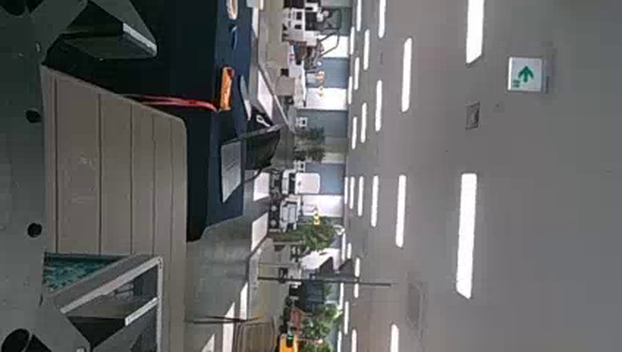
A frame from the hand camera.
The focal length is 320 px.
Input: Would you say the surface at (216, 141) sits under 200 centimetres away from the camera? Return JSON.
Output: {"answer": true}
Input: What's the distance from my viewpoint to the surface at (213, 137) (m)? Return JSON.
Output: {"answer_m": 1.111}
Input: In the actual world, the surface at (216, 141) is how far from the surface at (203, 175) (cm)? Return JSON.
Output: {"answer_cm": 13.6}
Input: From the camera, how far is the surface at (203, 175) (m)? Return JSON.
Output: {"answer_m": 1.083}
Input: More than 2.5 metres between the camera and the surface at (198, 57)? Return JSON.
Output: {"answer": false}
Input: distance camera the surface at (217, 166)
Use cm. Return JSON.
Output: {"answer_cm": 117.8}
